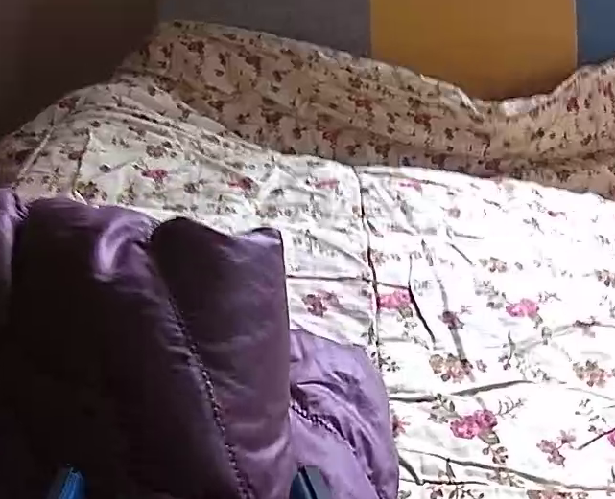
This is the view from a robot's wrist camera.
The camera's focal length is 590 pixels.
From the lens, the surface at (428, 283) is about 44.3 cm away.
The surface at (157, 484) appears at a camera distance of 12.6 cm.
The surface at (209, 79) lies at roughly 103.1 cm from the camera.
From the look of it, the surface at (531, 460) is 29.6 cm from the camera.
The z-distance from the camera to the surface at (174, 121) is 85.4 cm.
